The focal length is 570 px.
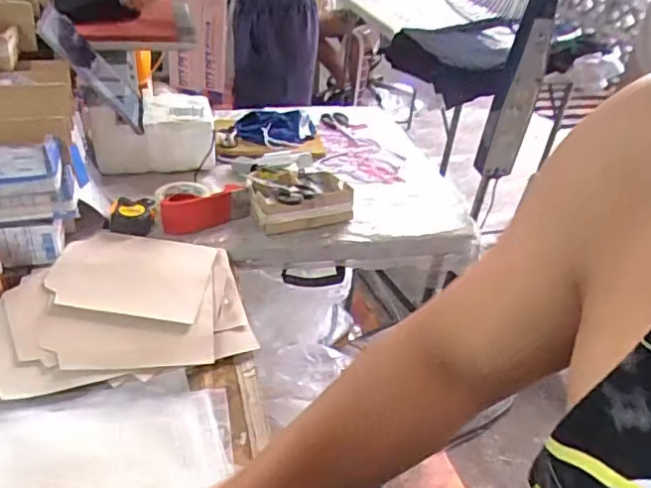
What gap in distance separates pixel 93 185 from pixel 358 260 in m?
0.500

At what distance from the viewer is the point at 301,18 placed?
65.86 inches

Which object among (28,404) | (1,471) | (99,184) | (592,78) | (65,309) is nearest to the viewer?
(1,471)

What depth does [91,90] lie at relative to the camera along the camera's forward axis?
41.07 inches

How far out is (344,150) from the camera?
4.464 feet

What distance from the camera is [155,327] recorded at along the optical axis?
0.785m

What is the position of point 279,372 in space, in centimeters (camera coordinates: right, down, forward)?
(-10.9, 30.1, 132.0)

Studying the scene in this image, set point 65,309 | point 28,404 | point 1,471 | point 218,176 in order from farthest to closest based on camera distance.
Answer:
1. point 218,176
2. point 65,309
3. point 28,404
4. point 1,471

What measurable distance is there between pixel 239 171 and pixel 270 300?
35.5cm

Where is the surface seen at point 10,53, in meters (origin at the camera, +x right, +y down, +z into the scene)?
(-0.513, -0.311, 0.891)

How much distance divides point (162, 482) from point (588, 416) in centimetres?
53.0

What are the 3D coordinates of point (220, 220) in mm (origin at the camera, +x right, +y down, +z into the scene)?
(-195, -43, 1038)

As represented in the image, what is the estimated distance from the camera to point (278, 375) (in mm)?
1315

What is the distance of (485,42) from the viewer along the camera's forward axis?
6.861 feet

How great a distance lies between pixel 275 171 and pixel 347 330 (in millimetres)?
920

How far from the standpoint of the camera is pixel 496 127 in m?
1.266

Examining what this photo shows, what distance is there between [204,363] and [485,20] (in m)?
1.901

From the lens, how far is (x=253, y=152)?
127.9 cm

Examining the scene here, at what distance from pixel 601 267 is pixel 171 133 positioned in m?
1.010

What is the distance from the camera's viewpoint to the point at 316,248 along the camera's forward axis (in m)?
1.036

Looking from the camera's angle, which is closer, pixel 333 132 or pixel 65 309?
pixel 65 309

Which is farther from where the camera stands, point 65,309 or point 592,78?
point 592,78

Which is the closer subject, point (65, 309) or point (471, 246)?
point (65, 309)
